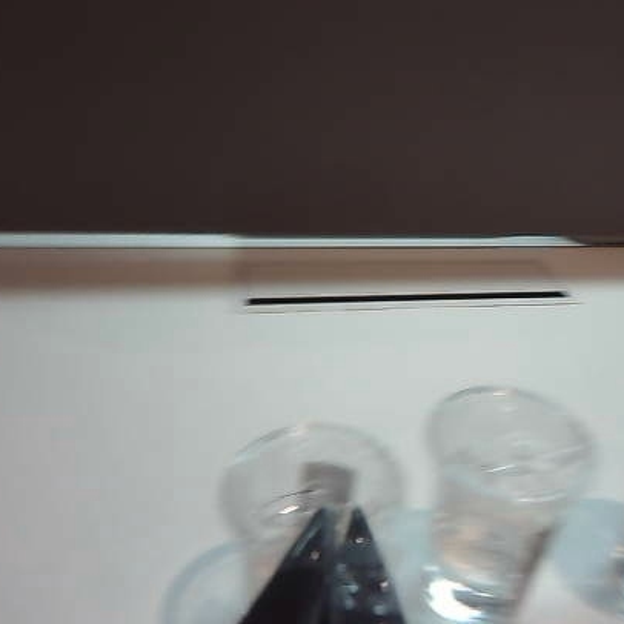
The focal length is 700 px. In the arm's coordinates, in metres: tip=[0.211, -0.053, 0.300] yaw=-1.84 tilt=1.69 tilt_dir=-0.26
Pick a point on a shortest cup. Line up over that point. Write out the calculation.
Shortest cup: pixel (306, 477)
Spot straight below the gripper: below the picture
Offset right in the picture ≈ -0.030 m
Offset up in the picture ≈ 0.227 m
Picture right, in the arm's axes = (cos(yaw), sin(yaw)) = (cos(-1.84), sin(-1.84)) = (-0.266, -0.964)
Picture up, in the arm's axes = (-sin(yaw), cos(yaw)) = (0.964, -0.266)
Move = offset right × picture right + offset up × picture up = -0.030 × (-0.266, -0.964) + 0.227 × (0.964, -0.266) = (0.227, -0.031) m
Target = tip + move = (0.211, -0.053) + (0.227, -0.031) = (0.438, -0.084) m
Length of the move = √(0.227² + (-0.031)²) = 0.229 m
Lined up before the move (within 0.02 m)? 0.229 ≥ 0.02, so no
